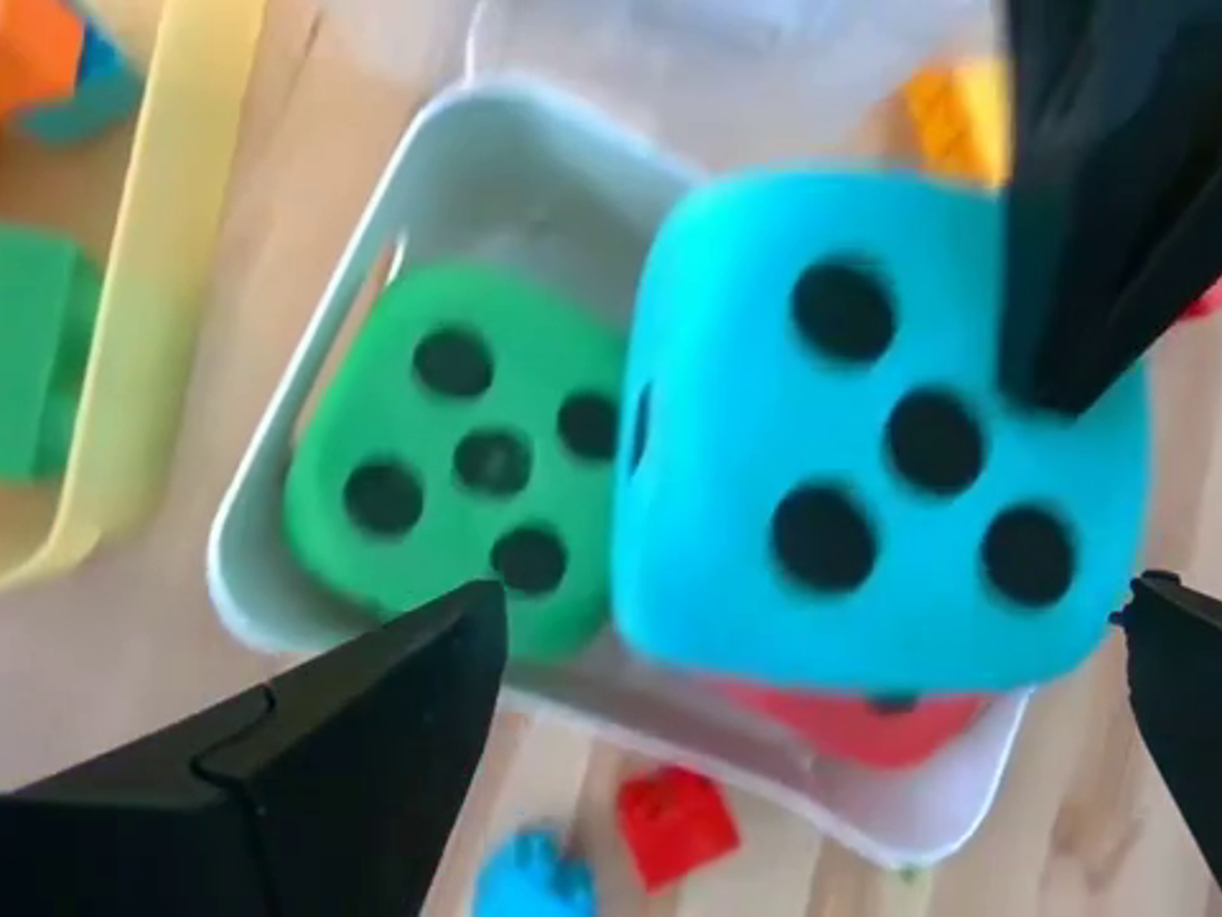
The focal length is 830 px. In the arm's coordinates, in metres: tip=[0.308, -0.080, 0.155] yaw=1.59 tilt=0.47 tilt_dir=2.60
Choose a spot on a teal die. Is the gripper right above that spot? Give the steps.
Teal die: at (869, 434)
Where the gripper would land: (773, 596)
Error right in the image: about 0.014 m
Error up in the image: about 0.025 m
Image right, in the arm's axes = (cos(yaw), sin(yaw)) = (cos(1.59), sin(1.59)) = (-0.019, 1.000)
Image up, in the arm's axes = (-sin(yaw), cos(yaw)) = (-1.000, -0.019)
Move = error right * image right + error up * image up = 0.014 * (-0.019, 1.000) + 0.025 * (-1.000, -0.019) = (-0.025, 0.014) m
Goal = tip + move = (0.308, -0.080) + (-0.025, 0.014) = (0.283, -0.066) m
Length of the move = sqrt((-0.025)^2 + 0.014^2) = 0.029 m
Lined up (within 0.02 m)? 0.029 >= 0.02, so no
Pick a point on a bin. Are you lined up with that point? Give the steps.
Bin: at (255, 551)
Where the gripper would land: (773, 596)
Error right in the image: about -0.093 m
Error up in the image: about 0.004 m
Image right, in the arm's axes = (cos(yaw), sin(yaw)) = (cos(1.59), sin(1.59)) = (-0.019, 1.000)
Image up, in the arm's axes = (-sin(yaw), cos(yaw)) = (-1.000, -0.019)
Move = error right * image right + error up * image up = -0.093 * (-0.019, 1.000) + 0.004 * (-1.000, -0.019) = (-0.002, -0.093) m
Goal = tip + move = (0.308, -0.080) + (-0.002, -0.093) = (0.306, -0.173) m
Length of the move = sqrt((-0.002)^2 + (-0.093)^2) = 0.093 m
Lined up (within 0.02 m)? 0.093 >= 0.02, so no
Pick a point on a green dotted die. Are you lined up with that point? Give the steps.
Green dotted die: at (462, 485)
Where the gripper would land: (773, 596)
Error right in the image: about -0.050 m
Error up in the image: about 0.018 m
Image right, in the arm's axes = (cos(yaw), sin(yaw)) = (cos(1.59), sin(1.59)) = (-0.019, 1.000)
Image up, in the arm's axes = (-sin(yaw), cos(yaw)) = (-1.000, -0.019)
Move = error right * image right + error up * image up = -0.050 * (-0.019, 1.000) + 0.018 * (-1.000, -0.019) = (-0.017, -0.050) m
Goal = tip + move = (0.308, -0.080) + (-0.017, -0.050) = (0.291, -0.130) m
Length of the move = sqrt((-0.017)^2 + (-0.050)^2) = 0.053 m
Lined up (within 0.02 m)? 0.053 >= 0.02, so no
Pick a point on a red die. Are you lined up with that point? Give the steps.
Red die: at (843, 722)
Where the gripper would land: (773, 596)
Error right in the image: about 0.040 m
Error up in the image: about -0.039 m
Image right, in the arm's axes = (cos(yaw), sin(yaw)) = (cos(1.59), sin(1.59)) = (-0.019, 1.000)
Image up, in the arm's axes = (-sin(yaw), cos(yaw)) = (-1.000, -0.019)
Move = error right * image right + error up * image up = 0.040 * (-0.019, 1.000) + (-0.039) * (-1.000, -0.019) = (0.038, 0.041) m
Goal = tip + move = (0.308, -0.080) + (0.038, 0.041) = (0.346, -0.039) m
Length of the move = sqrt(0.038^2 + 0.041^2) = 0.056 m
Lined up (within 0.02 m)? 0.056 >= 0.02, so no
